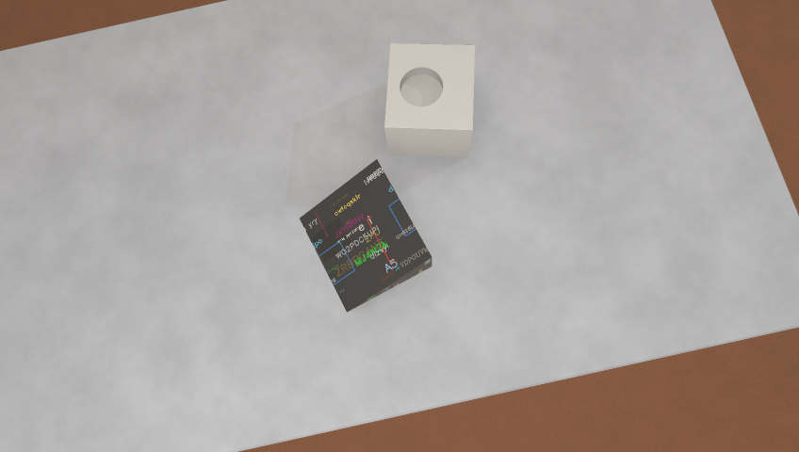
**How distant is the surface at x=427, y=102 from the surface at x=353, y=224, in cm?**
14.3 cm.

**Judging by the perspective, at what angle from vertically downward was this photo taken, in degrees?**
14°.

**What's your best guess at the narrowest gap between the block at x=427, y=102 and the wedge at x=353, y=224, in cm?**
2.5 cm.

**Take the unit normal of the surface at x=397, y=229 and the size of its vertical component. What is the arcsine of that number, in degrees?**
63°.

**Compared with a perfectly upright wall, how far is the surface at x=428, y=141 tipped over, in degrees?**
0°.

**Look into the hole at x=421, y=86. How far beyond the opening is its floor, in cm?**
1.4 cm.

